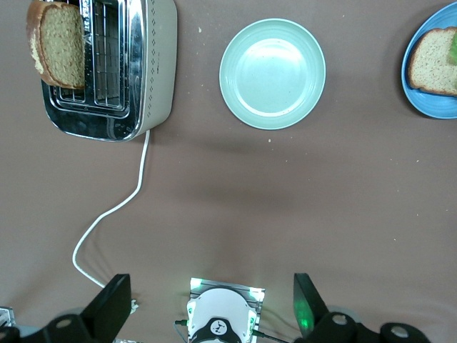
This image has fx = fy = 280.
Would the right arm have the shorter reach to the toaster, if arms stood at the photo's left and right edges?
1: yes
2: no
2
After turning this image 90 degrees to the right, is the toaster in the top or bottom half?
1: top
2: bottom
1
